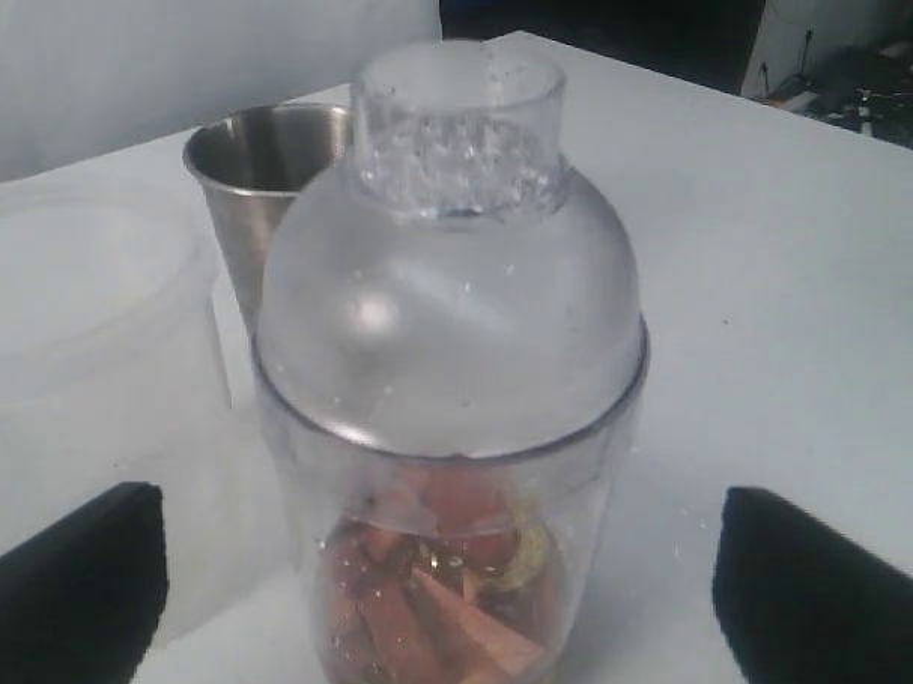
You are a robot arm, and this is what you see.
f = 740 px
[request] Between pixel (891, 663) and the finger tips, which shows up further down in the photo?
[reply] pixel (891, 663)
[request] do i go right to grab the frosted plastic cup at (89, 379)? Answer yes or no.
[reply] no
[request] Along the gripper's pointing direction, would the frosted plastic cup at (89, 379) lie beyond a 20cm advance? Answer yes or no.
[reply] no
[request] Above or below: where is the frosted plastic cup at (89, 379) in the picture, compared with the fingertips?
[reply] above
